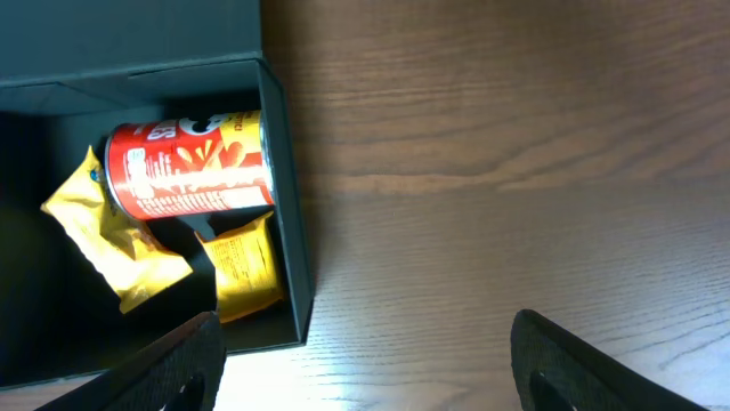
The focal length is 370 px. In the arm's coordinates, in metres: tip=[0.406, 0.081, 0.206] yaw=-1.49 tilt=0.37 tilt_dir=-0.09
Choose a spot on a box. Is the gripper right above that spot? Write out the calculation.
Box: pixel (132, 61)
Where the gripper would land: (346, 229)
Error right in the picture: about -0.123 m
Error up in the picture: about 0.108 m
Picture right, in the arm's axes = (cos(yaw), sin(yaw)) = (cos(-1.49), sin(-1.49)) = (0.081, -0.997)
Picture up, in the arm's axes = (-sin(yaw), cos(yaw)) = (0.997, 0.081)
Move = error right * picture right + error up * picture up = -0.123 * (0.081, -0.997) + 0.108 * (0.997, 0.081) = (0.098, 0.131) m
New position = tip + move = (0.406, 0.081) + (0.098, 0.131) = (0.504, 0.212) m
Length of the move = sqrt(0.098^2 + 0.131^2) = 0.164 m
Lined up (within 0.02 m)? 0.164 >= 0.02, so no
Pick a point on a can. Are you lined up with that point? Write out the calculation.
Can: pixel (186, 164)
Where the gripper would land: (346, 229)
Error right in the picture: about -0.094 m
Error up in the picture: about 0.050 m
Picture right, in the arm's axes = (cos(yaw), sin(yaw)) = (cos(-1.49), sin(-1.49)) = (0.081, -0.997)
Picture up, in the arm's axes = (-sin(yaw), cos(yaw)) = (0.997, 0.081)
Move = error right * picture right + error up * picture up = -0.094 * (0.081, -0.997) + 0.050 * (0.997, 0.081) = (0.042, 0.098) m
New position = tip + move = (0.406, 0.081) + (0.042, 0.098) = (0.448, 0.179) m
Length of the move = sqrt(0.042^2 + 0.098^2) = 0.107 m
Lined up (within 0.02 m)? 0.107 >= 0.02, so no
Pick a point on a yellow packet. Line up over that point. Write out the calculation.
Yellow packet: pixel (140, 268)
Where the gripper would land: (346, 229)
Error right in the picture: about -0.145 m
Error up in the picture: about -0.020 m
Picture right, in the arm's axes = (cos(yaw), sin(yaw)) = (cos(-1.49), sin(-1.49)) = (0.081, -0.997)
Picture up, in the arm's axes = (-sin(yaw), cos(yaw)) = (0.997, 0.081)
Move = error right * picture right + error up * picture up = -0.145 * (0.081, -0.997) + (-0.020) * (0.997, 0.081) = (-0.032, 0.143) m
New position = tip + move = (0.406, 0.081) + (-0.032, 0.143) = (0.374, 0.224) m
Length of the move = sqrt((-0.032)^2 + 0.143^2) = 0.147 m
Already lined up (within 0.02 m)? 0.147 >= 0.02, so no
